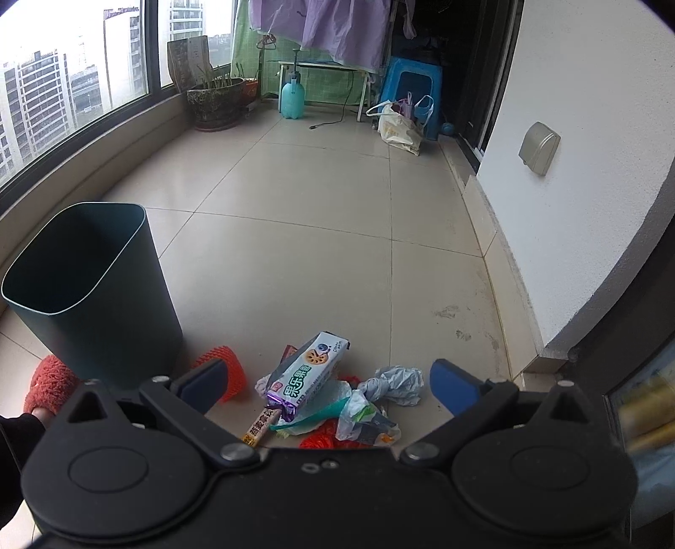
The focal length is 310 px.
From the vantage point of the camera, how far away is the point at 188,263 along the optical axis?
745 millimetres

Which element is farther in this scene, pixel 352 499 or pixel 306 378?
pixel 306 378

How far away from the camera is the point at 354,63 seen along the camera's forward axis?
1316mm

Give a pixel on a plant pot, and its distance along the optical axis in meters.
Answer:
(215, 101), 1.283 meters

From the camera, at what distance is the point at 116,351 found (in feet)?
1.223

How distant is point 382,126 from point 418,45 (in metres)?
0.670

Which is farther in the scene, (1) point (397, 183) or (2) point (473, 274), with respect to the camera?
(1) point (397, 183)

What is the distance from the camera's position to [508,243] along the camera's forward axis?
2.662ft

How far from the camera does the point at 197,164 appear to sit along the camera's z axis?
44.17 inches

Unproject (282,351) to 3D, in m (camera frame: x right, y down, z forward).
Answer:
(-0.111, 0.123, 0.618)

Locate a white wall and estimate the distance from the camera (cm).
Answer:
[569,190], 53.8 cm

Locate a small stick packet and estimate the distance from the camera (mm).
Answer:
(259, 429), 432 mm

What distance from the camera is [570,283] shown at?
526 millimetres

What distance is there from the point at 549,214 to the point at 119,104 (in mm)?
1607

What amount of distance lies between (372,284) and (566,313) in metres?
0.465

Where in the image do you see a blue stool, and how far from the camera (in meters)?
[415, 80], 1.378 meters

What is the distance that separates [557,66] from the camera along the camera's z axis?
19.98 inches

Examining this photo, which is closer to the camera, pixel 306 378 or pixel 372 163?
pixel 306 378

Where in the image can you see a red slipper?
[50,382]

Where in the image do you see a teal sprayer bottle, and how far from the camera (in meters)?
(293,99), 1.495 meters

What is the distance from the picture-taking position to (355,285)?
766mm

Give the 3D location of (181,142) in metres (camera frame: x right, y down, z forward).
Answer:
(-0.765, -0.718, 1.285)

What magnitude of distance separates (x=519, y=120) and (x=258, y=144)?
107.7cm
